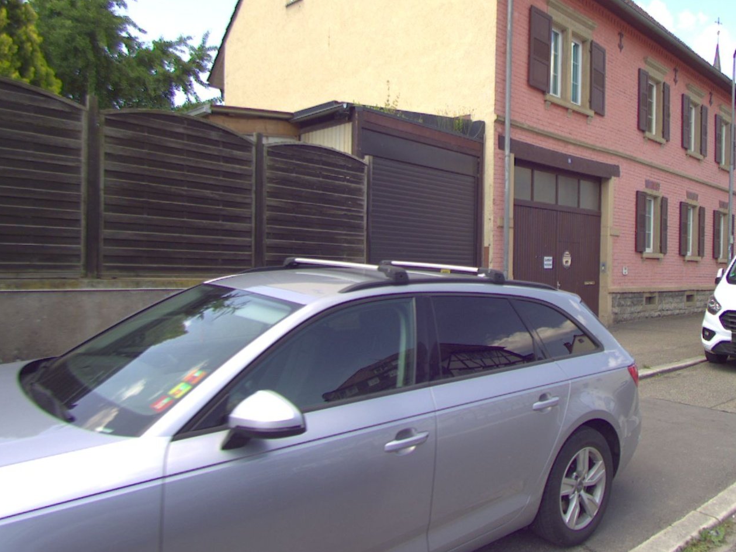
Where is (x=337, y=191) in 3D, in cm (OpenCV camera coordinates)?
(-42, -114, 820)

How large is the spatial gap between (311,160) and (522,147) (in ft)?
16.6

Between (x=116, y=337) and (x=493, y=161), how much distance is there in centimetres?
879

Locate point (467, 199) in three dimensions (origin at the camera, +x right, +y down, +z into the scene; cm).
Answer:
(184, -136, 1048)

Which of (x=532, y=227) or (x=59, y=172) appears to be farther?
(x=532, y=227)

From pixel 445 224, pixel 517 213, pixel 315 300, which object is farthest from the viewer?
pixel 517 213

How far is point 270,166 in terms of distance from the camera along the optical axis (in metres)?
7.54

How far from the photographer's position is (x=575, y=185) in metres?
14.3

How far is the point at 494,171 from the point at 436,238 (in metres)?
1.84

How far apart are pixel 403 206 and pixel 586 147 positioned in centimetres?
579

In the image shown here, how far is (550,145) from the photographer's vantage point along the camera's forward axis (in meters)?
11.8

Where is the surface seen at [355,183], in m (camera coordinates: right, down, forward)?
(-0.16, -1.28, 8.43)

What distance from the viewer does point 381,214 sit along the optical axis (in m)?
9.09

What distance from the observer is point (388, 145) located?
913 cm

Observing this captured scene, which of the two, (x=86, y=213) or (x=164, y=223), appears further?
(x=164, y=223)

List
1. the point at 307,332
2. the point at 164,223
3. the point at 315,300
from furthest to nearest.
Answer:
the point at 164,223 → the point at 307,332 → the point at 315,300

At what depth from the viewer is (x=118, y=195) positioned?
6.33m

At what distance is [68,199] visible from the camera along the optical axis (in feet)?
19.8

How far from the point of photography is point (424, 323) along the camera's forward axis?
335cm

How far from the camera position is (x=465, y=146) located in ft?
33.9

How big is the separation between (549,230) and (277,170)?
688 cm

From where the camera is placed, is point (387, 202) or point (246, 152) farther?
point (387, 202)

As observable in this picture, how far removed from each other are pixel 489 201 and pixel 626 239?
541cm
